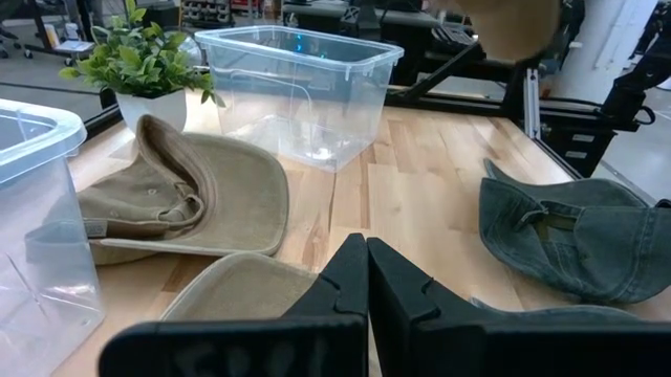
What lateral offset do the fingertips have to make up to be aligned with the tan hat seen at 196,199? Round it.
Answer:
Best guess: 6 in left.
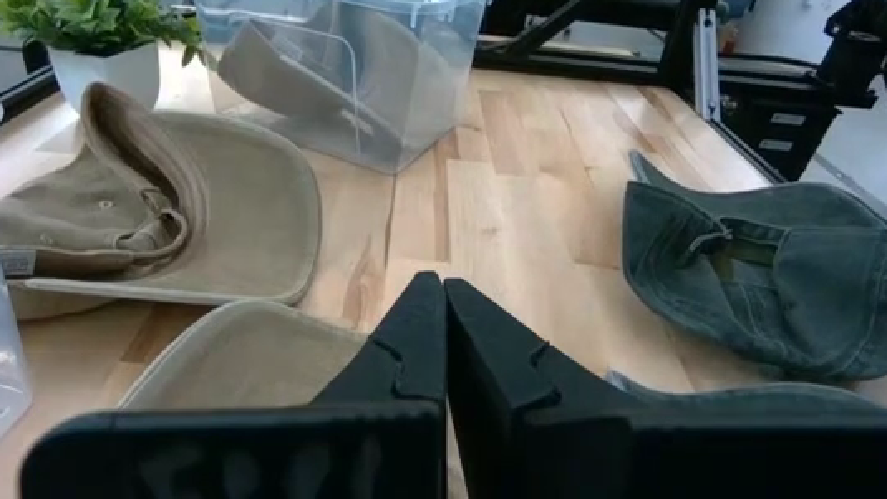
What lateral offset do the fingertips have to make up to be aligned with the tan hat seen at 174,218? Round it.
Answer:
Best guess: 6 in left.
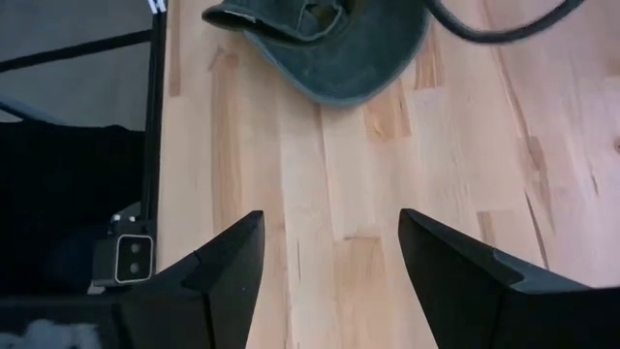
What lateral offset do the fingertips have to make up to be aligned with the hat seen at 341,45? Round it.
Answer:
Best guess: 1 in right.
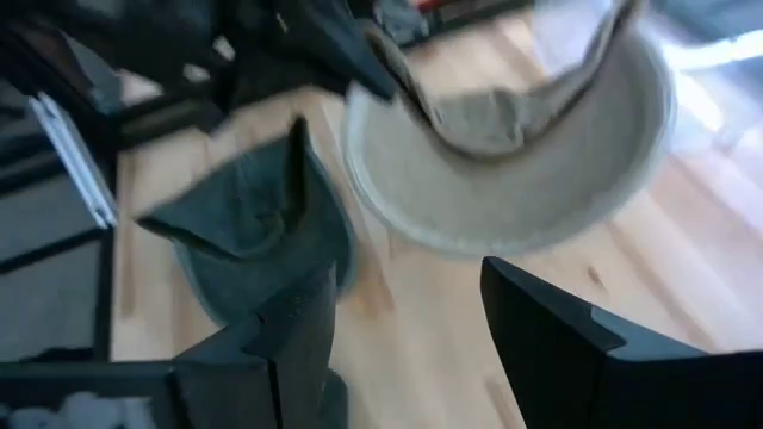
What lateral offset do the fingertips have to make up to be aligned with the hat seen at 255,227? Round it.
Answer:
Best guess: 6 in left.
